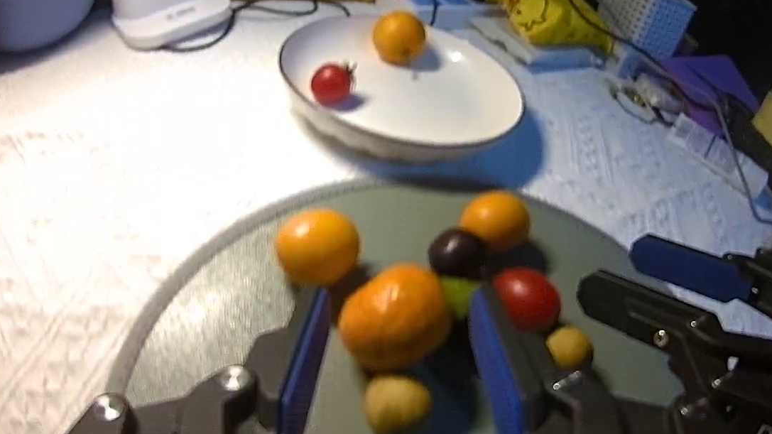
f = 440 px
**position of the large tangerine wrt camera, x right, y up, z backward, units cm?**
(0.0, -4.7, -14.6)

